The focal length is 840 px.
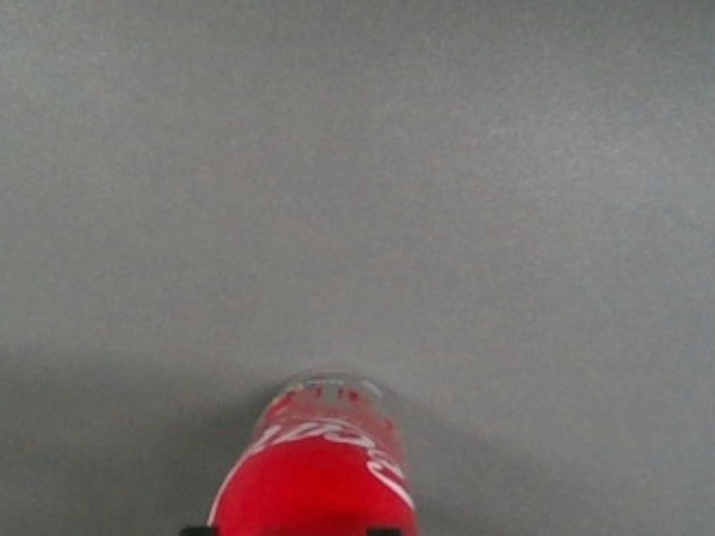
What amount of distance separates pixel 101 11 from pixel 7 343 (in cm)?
12.7

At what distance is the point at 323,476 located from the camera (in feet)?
0.584

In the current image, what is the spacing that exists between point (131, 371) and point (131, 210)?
0.060m

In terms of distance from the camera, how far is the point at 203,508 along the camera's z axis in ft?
1.020

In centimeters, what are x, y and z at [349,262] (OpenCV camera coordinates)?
(-0.3, -0.2, 30.8)

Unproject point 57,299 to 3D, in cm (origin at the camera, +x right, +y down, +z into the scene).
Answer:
(-11.2, 1.2, 30.8)

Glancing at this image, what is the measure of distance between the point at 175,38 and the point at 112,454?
0.511ft

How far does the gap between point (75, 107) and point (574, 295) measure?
0.195 meters

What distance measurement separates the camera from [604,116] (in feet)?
1.006

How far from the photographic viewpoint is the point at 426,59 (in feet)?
1.003

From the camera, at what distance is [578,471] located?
311mm

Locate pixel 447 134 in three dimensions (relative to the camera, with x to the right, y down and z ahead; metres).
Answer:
(0.032, -0.048, 0.307)

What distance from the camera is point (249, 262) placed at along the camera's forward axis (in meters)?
0.308

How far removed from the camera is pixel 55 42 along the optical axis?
305 mm

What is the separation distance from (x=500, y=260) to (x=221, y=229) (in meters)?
0.102

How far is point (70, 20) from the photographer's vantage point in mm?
305

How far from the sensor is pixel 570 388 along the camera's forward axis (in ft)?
1.016
